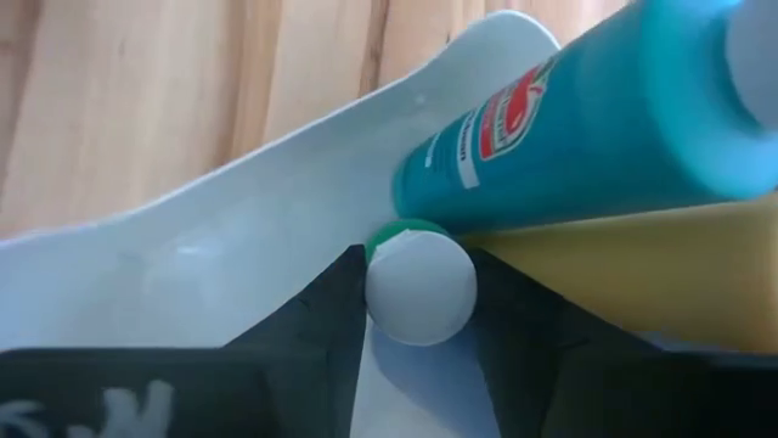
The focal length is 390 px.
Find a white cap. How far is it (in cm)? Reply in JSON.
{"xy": [419, 286], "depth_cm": 9.0}
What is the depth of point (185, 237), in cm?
16.6
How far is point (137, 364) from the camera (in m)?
0.033
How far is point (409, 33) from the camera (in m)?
0.216
